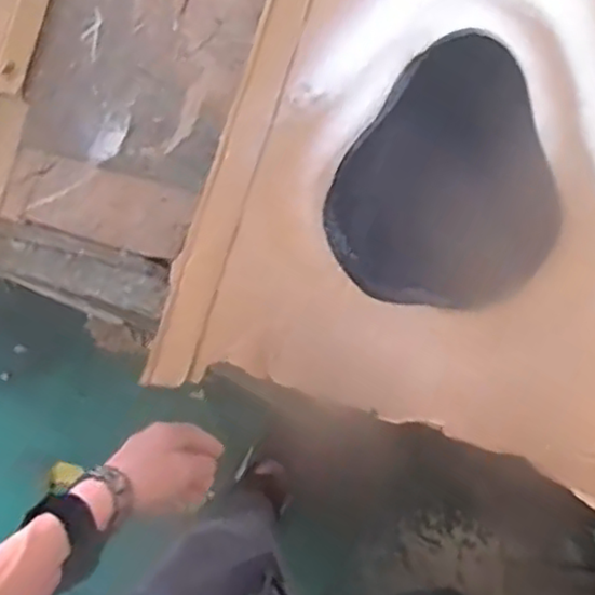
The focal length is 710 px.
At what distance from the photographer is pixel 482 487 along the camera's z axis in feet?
4.56

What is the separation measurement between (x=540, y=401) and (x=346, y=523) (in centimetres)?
77.1

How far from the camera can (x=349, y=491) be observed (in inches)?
54.22

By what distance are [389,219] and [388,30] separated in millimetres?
203

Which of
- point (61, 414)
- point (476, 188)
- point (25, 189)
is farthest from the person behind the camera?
point (61, 414)

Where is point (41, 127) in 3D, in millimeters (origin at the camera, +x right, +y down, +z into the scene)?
(-258, -177, 742)

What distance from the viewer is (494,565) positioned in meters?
1.37

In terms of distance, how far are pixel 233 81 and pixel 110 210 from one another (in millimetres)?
180

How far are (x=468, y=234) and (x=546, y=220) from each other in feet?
0.26

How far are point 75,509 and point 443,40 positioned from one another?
0.53 meters

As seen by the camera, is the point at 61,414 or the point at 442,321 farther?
the point at 61,414

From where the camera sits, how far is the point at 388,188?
0.69 metres

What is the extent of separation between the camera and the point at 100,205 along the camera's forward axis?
740 mm

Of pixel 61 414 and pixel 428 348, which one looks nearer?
pixel 428 348

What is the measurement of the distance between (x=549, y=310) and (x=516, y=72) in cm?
23.9

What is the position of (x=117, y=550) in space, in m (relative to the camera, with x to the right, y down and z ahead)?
(-0.183, 0.259, 0.824)

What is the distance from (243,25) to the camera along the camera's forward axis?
72.3 centimetres

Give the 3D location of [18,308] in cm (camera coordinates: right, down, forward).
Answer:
(-57.5, 1.0, 159.3)

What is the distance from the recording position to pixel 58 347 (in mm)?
1577

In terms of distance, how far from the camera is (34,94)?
0.74m

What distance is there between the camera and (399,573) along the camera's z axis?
4.456ft

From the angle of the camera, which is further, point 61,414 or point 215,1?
point 61,414

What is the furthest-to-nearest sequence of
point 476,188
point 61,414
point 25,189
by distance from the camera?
1. point 61,414
2. point 25,189
3. point 476,188
